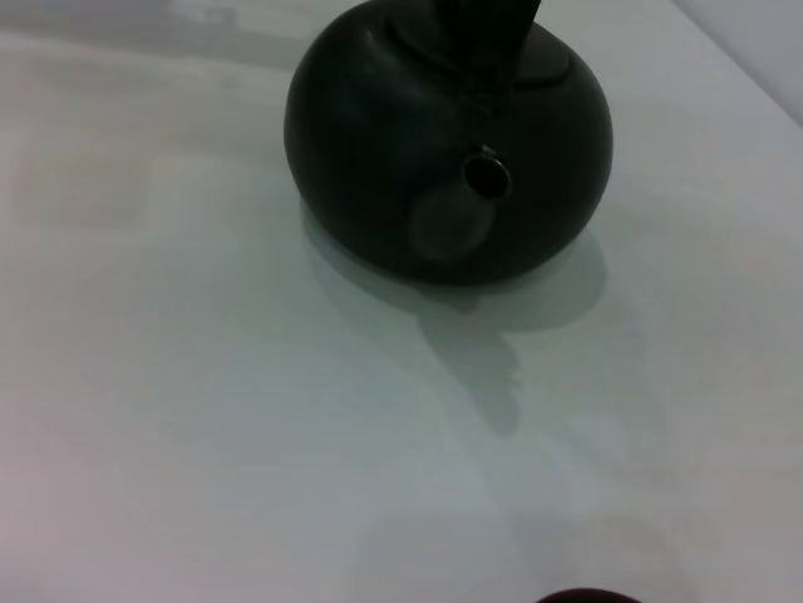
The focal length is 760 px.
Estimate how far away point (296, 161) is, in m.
0.288
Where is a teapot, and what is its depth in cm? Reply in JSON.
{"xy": [378, 140], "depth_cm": 25.6}
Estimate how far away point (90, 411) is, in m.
0.220
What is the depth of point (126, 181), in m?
0.302
